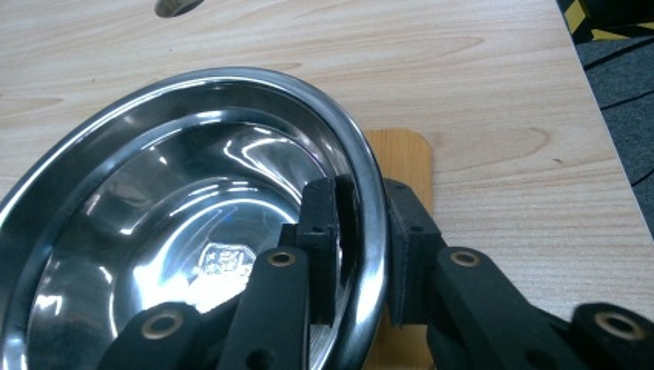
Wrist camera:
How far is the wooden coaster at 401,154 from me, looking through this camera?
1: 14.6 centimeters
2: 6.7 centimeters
1
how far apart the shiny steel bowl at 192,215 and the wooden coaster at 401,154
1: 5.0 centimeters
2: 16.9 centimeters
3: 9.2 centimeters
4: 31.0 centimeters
3
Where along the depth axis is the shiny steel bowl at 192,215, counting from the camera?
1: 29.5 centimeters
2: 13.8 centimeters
2
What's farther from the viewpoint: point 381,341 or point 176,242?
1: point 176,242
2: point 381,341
1
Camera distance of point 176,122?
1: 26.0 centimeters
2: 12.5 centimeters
2
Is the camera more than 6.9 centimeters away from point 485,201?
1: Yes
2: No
1
